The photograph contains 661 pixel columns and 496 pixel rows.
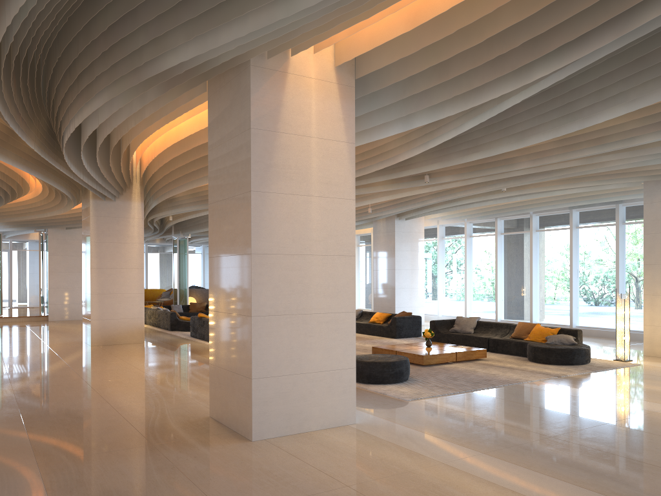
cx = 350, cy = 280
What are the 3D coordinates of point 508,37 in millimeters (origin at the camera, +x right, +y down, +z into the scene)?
(1418, -2188, 5138)

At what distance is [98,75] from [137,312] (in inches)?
364

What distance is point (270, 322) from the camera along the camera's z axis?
5.82 m

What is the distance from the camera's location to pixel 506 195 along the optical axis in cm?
1332

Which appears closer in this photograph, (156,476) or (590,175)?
(156,476)

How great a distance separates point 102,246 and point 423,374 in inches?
345

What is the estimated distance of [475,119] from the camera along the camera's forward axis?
706cm

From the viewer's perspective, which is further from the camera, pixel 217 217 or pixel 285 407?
pixel 217 217

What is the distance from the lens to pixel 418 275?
19.3 meters

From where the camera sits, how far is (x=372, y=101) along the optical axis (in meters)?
6.97

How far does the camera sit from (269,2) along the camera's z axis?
4.21 meters

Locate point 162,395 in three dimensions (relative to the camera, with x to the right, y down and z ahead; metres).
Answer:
(-2.62, 1.59, 7.97)

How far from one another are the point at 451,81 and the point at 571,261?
11.2 m

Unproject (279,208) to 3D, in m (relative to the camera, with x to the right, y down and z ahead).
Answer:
(-0.73, -0.75, 5.87)

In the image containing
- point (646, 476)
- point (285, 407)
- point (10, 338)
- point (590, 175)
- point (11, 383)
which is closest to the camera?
point (646, 476)

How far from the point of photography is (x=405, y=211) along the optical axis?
58.6 feet

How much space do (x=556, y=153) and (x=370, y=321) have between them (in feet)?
27.5

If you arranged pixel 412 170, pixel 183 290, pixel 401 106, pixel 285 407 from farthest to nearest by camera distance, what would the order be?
1. pixel 183 290
2. pixel 412 170
3. pixel 401 106
4. pixel 285 407

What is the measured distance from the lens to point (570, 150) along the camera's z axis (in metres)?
8.90

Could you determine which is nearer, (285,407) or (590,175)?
(285,407)

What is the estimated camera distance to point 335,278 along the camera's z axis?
20.5 ft

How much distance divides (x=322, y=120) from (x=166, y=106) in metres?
2.79

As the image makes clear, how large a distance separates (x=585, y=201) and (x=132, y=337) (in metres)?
12.1
